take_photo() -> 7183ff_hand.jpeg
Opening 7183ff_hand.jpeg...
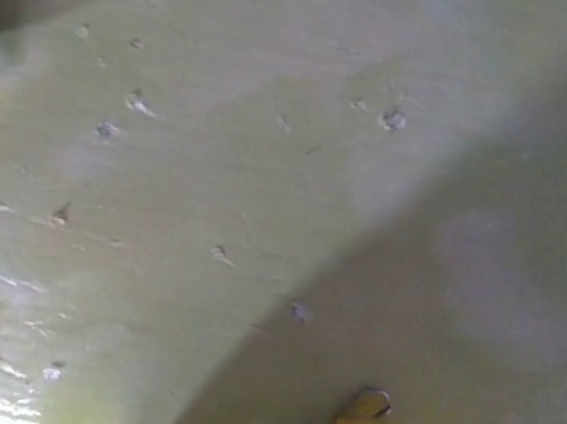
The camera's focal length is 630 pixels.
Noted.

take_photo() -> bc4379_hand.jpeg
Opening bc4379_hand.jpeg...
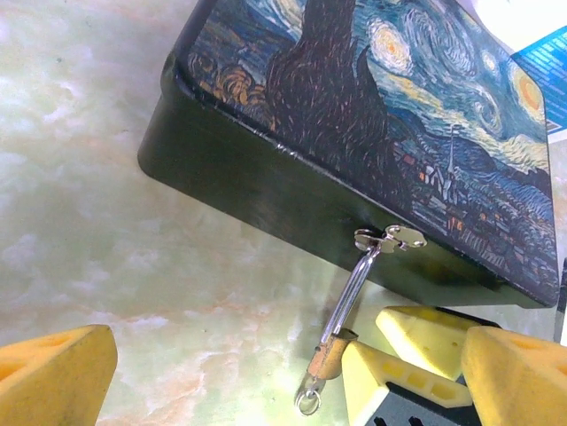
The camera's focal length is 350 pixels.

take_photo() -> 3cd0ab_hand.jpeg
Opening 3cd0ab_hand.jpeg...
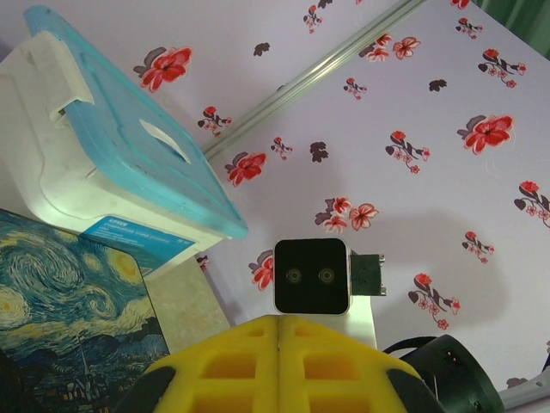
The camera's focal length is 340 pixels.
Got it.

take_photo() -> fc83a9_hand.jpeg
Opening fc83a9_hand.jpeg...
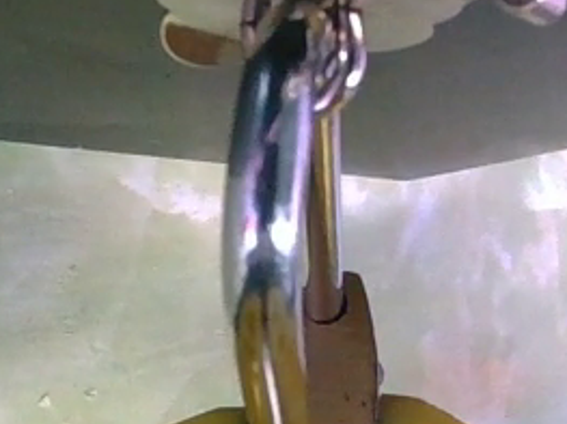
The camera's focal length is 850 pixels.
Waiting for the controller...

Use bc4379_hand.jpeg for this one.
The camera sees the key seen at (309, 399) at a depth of 201 mm.
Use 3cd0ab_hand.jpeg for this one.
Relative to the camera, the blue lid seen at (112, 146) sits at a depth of 269 mm.
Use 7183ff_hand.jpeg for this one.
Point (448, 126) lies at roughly 95 mm from the camera.
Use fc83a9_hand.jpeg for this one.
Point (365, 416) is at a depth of 83 mm.
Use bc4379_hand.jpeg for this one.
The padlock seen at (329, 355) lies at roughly 191 mm from the camera.
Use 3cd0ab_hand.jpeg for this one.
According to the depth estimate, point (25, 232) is 266 mm from the camera.
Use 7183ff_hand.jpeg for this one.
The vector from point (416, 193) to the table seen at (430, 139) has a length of 8 mm.
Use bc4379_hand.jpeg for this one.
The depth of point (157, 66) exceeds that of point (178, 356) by 32 mm.
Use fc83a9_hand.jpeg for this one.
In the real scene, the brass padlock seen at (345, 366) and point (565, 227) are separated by 229 mm, point to point.
